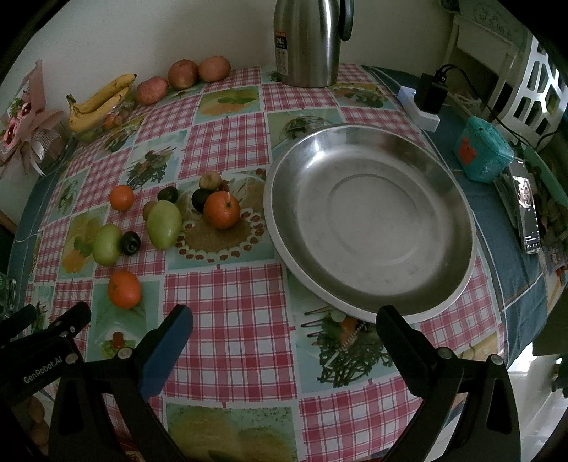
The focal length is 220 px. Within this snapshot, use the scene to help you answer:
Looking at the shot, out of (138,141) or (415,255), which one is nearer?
(415,255)

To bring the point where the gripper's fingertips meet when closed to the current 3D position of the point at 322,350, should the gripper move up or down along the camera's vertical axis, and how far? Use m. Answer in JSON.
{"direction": "down", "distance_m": 0.054}

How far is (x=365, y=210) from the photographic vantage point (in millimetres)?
226

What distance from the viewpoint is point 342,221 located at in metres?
0.22

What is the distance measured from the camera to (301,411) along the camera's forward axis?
0.14 meters

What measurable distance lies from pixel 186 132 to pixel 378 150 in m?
0.30

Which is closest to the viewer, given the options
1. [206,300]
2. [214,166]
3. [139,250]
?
[206,300]

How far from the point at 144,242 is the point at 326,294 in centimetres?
21.4

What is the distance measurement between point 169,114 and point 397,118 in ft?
1.40

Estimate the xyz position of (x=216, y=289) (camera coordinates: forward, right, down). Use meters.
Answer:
(0.199, -0.063, 0.043)

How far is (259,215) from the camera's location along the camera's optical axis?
23.1 cm

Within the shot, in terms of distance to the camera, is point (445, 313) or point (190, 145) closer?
point (445, 313)

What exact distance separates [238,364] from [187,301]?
0.08 m

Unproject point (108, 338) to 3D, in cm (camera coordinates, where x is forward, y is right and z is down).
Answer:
(17.3, -20.0, 10.8)

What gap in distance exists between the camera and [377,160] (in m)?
0.25

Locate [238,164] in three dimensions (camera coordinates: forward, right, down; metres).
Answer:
(0.261, -0.056, -0.102)

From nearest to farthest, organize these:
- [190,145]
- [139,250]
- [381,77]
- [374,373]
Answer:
[374,373], [139,250], [190,145], [381,77]

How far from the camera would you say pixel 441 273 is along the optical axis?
0.18 metres

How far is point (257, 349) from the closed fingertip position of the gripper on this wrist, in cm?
7.3

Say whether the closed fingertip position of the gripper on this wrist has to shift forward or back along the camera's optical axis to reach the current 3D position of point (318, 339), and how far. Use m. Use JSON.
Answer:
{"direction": "forward", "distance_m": 0.045}

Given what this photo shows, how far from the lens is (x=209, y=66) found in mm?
345

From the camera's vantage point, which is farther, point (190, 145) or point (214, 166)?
point (190, 145)

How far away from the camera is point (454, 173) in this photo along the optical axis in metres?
0.25

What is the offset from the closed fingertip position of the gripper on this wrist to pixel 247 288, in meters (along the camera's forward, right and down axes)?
(0.069, -0.034, 0.004)

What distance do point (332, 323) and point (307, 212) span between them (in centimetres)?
11.3

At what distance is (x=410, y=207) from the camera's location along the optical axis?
22.6cm

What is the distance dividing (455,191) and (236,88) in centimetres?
42.4
